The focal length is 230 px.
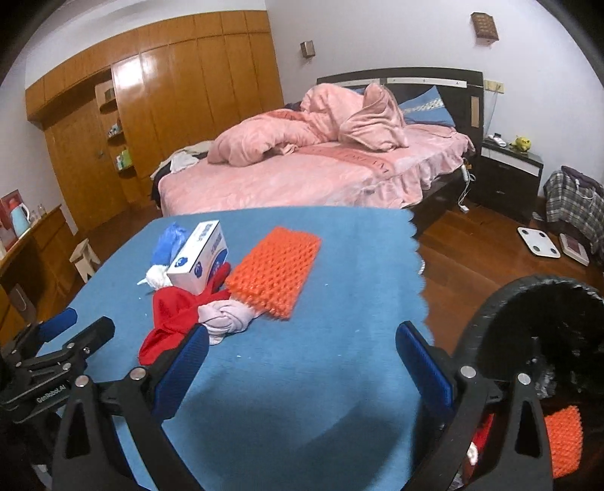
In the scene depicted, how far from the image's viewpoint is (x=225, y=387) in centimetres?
16.5

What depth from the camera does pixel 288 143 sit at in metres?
1.001

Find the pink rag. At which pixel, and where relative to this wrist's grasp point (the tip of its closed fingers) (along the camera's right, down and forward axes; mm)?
(226, 321), offset (-67, 19, 61)

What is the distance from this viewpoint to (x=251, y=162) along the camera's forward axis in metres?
0.924

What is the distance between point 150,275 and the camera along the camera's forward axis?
0.228 m

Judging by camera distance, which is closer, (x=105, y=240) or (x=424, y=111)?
(x=424, y=111)

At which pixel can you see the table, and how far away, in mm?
(339, 264), 269 mm

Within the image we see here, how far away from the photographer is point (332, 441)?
0.401 feet

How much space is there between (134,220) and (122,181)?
0.672 meters

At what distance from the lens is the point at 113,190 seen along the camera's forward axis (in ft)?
7.824

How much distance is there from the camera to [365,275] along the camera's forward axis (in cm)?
25.0

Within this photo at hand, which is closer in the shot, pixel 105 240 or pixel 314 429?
pixel 314 429

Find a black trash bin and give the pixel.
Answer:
(529, 332)

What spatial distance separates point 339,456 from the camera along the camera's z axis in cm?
11.2

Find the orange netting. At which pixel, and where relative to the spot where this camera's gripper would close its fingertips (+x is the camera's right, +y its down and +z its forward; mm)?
[275,270], offset (-28, -24, 102)

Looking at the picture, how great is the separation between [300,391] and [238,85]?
350.2cm

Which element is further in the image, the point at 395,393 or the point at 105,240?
the point at 105,240

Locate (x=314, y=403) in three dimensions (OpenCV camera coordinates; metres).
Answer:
(0.009, 0.108, 0.148)

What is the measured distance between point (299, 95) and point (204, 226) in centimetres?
326.1

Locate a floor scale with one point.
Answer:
(538, 241)

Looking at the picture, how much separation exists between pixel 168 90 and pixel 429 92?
9.316ft

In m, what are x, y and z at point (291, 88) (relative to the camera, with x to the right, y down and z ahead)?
(-0.157, -2.451, 2.701)
